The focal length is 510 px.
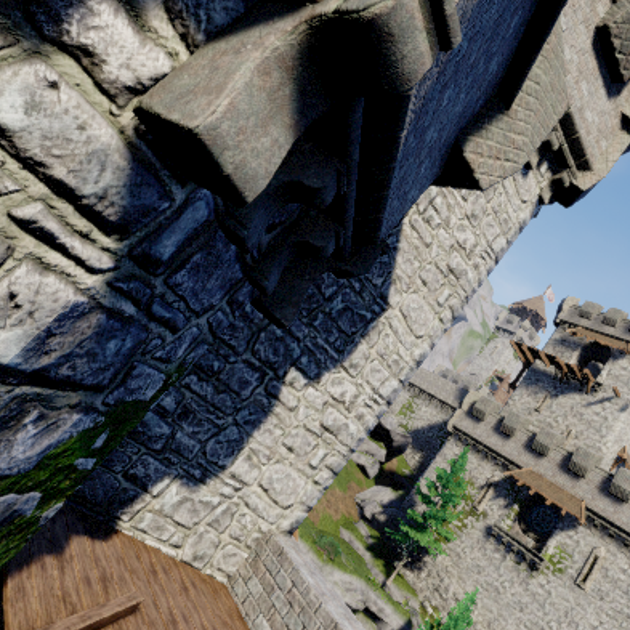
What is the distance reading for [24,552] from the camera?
18.0ft

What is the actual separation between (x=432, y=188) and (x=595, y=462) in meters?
34.7

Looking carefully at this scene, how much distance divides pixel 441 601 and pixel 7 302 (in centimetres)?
4069

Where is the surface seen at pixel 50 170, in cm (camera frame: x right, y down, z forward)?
(-114, -64, 226)

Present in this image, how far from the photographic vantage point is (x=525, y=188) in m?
9.92

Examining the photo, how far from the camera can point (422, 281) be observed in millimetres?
9128

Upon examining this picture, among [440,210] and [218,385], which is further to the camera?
[440,210]

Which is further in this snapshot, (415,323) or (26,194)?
(415,323)

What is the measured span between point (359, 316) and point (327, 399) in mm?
1470

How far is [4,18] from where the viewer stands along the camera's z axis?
2.02 metres

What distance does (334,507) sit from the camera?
41722 mm

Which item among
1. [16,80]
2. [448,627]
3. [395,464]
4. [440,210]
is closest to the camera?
[16,80]

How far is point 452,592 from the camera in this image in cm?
3701

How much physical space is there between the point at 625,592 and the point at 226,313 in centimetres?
3675

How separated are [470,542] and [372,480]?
15195 millimetres

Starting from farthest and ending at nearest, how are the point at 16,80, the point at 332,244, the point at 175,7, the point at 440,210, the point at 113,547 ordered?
the point at 440,210, the point at 113,547, the point at 332,244, the point at 175,7, the point at 16,80

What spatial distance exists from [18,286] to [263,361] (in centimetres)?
553

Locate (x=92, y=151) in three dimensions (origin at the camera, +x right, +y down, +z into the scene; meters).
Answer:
(-1.00, -0.75, 2.32)

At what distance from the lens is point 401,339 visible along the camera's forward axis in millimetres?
9245

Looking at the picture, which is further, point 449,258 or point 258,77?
point 449,258

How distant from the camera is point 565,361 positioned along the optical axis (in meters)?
48.3

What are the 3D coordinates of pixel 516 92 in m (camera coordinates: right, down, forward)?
(2.16, -2.38, 5.07)

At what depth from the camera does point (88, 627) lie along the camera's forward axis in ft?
16.5
